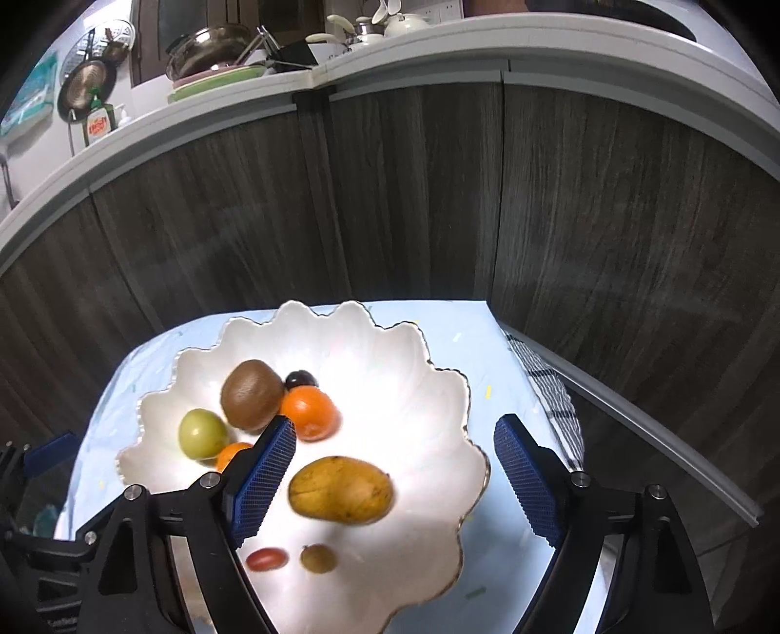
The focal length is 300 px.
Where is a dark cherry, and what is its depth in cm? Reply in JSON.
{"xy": [299, 377], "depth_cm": 25.4}
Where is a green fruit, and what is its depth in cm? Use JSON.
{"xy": [201, 430], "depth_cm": 19.7}
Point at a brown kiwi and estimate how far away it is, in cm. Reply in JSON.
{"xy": [253, 390], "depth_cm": 22.3}
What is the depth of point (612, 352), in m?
0.273
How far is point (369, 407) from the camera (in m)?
0.248
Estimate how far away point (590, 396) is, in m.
0.320
